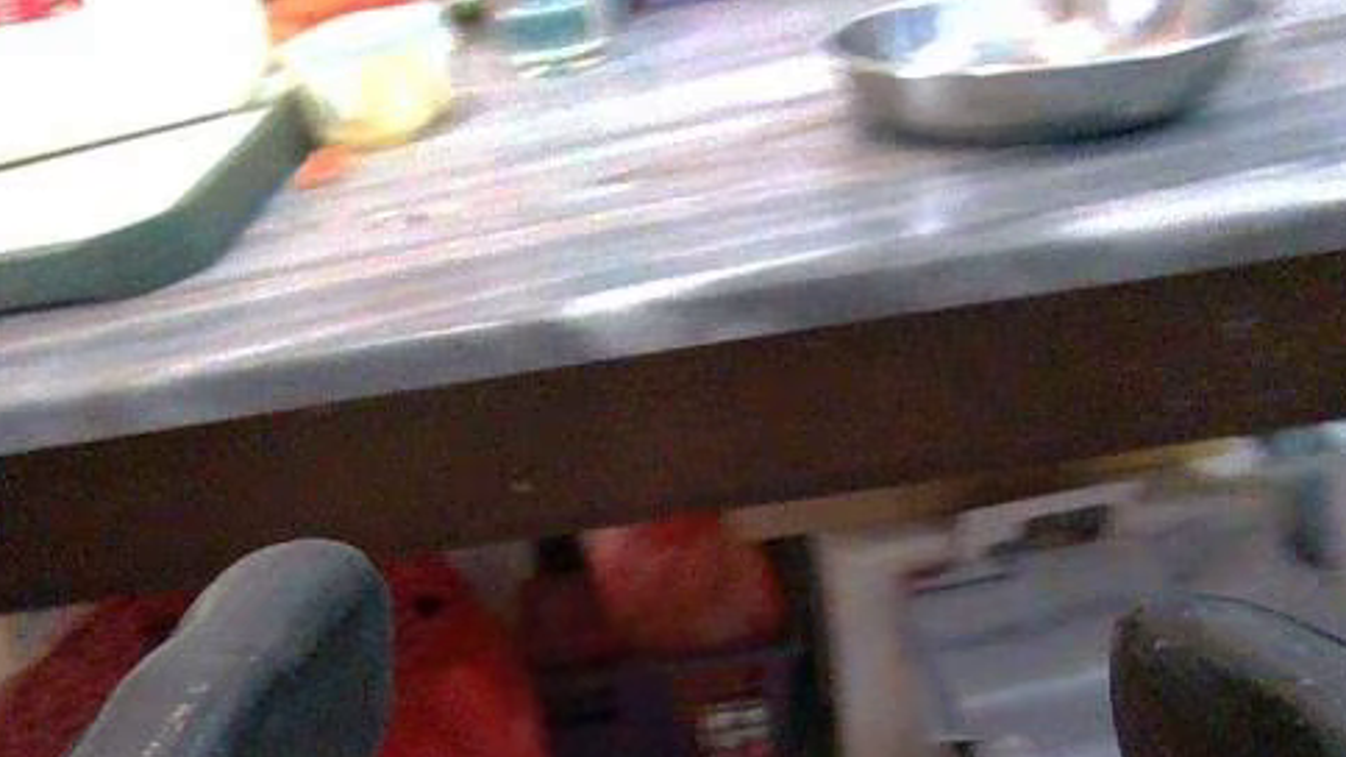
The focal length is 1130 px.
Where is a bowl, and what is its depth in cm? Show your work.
Position in the image: (1158, 57)
Edges: (846, 76), (1242, 42)
Apparent size = √((1242 - 846)² + (76 - 42)²) = 397 px
Real size ≈ 12.4 cm
Distance = focal length · real size / apparent size = 1130 · 12.4 / 397 = 35.3 cm
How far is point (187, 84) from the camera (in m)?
0.49
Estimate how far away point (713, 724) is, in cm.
106.1
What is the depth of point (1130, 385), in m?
0.32
